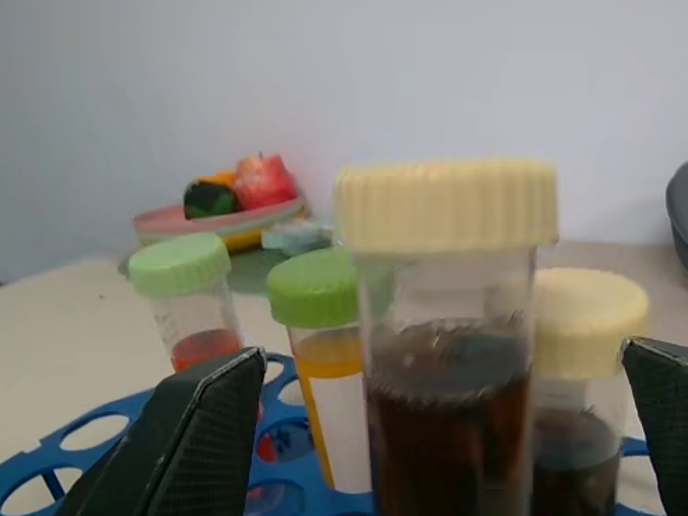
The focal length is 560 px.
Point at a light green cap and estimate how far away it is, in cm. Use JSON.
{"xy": [188, 263], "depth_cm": 19.1}
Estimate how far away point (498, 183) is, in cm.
6.6
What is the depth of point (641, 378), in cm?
9.4
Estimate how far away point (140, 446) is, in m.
0.064
